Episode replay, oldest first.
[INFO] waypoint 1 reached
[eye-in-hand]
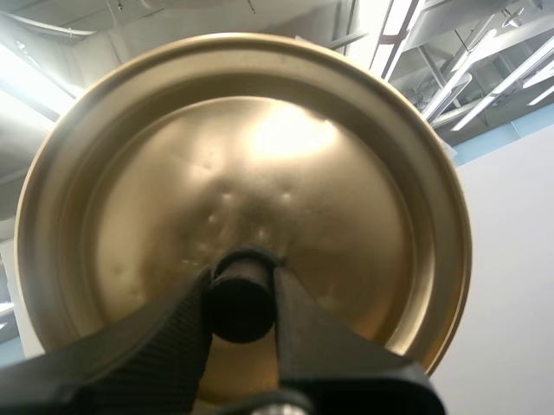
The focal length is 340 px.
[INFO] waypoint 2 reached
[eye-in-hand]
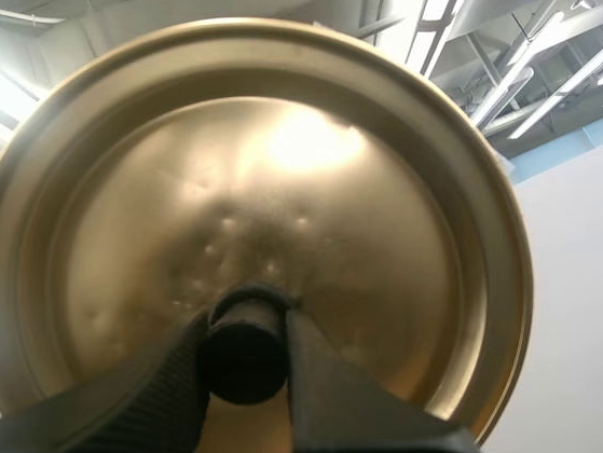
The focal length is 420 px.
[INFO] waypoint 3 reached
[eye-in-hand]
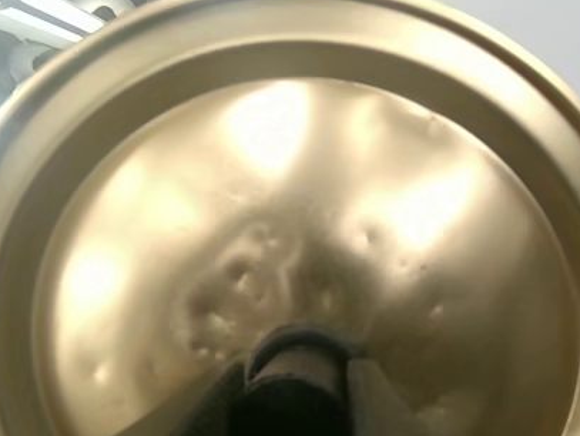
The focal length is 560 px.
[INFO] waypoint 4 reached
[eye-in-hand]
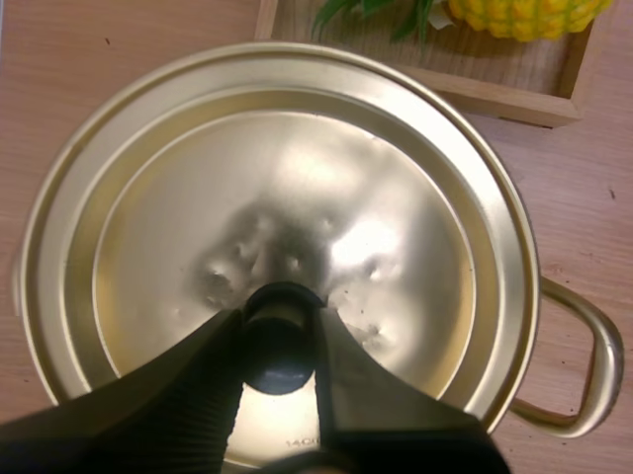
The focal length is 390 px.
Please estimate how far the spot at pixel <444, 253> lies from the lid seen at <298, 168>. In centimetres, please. 6.2 centimetres
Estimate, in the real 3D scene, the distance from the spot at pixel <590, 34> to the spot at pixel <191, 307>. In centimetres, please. 21.2 centimetres
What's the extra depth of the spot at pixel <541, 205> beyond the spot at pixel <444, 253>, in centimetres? 6.5 centimetres
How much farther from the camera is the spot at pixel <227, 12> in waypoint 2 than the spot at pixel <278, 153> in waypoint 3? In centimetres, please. 172.5 centimetres
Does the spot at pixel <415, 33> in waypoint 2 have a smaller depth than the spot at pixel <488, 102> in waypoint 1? yes
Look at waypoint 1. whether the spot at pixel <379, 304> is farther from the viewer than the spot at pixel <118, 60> no
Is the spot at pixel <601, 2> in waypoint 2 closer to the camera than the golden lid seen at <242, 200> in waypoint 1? no
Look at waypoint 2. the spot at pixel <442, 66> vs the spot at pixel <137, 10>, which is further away the spot at pixel <442, 66>
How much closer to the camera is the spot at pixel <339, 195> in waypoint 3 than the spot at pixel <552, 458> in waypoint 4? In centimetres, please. 6.6 centimetres
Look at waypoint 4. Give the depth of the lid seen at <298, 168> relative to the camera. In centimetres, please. 13.9 centimetres
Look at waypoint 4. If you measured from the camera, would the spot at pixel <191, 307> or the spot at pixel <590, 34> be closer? the spot at pixel <191, 307>
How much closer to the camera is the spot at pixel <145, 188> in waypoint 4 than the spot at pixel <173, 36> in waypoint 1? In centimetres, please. 174.8 centimetres
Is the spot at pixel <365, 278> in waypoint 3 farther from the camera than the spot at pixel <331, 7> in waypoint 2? no
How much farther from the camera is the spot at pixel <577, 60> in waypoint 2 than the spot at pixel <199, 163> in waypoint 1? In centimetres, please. 429.4 centimetres
